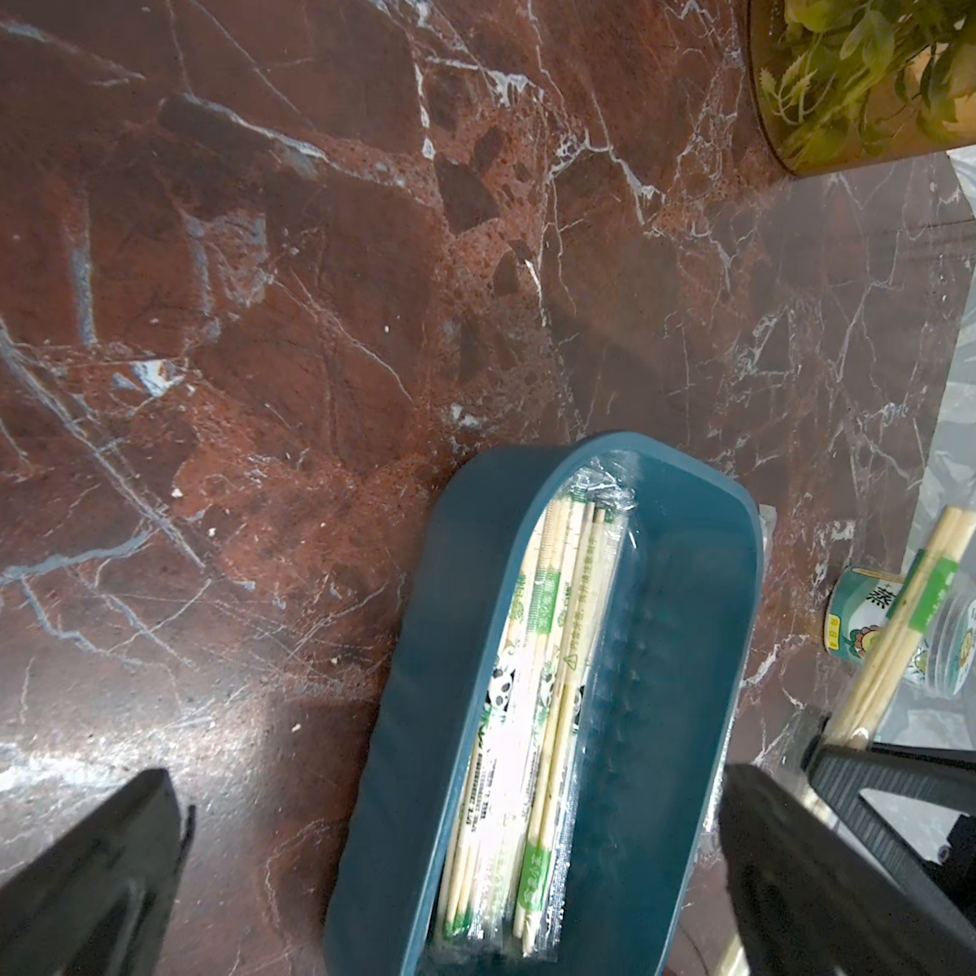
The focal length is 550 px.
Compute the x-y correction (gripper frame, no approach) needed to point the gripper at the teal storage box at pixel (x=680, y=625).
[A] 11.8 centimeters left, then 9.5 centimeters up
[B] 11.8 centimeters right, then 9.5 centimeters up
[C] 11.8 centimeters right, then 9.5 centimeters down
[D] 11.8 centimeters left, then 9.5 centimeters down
C
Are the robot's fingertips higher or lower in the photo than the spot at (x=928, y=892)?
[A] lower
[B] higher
B
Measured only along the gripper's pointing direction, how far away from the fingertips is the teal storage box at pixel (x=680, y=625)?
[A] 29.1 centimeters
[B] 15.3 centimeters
B
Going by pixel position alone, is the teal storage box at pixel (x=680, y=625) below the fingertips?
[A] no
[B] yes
A
